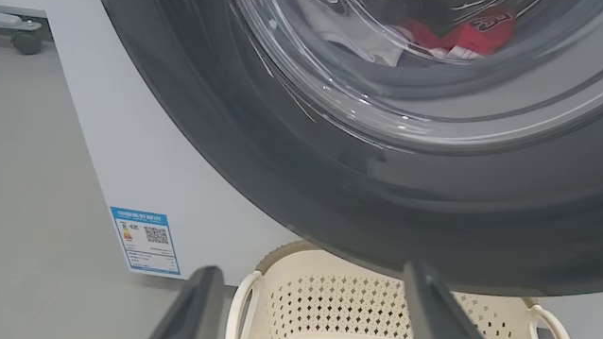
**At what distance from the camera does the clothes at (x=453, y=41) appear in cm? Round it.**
35 cm

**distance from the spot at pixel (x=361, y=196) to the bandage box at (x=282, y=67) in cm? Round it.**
There isn't a bandage box in this view.

